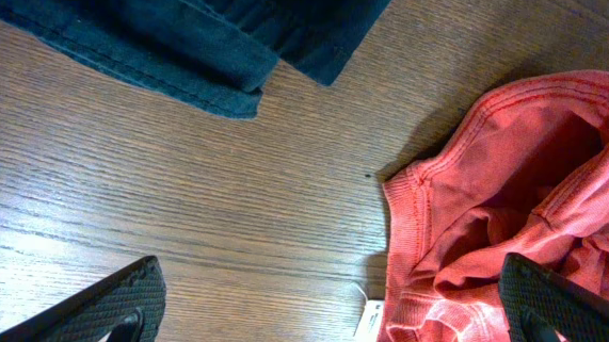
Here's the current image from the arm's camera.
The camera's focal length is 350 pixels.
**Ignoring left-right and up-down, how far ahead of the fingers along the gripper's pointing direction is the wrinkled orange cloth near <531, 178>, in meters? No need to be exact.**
0.07 meters

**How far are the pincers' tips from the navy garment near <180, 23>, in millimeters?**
83 millimeters

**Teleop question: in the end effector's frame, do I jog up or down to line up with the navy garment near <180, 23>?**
up

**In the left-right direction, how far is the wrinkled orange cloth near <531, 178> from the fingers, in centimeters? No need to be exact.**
10 centimeters right

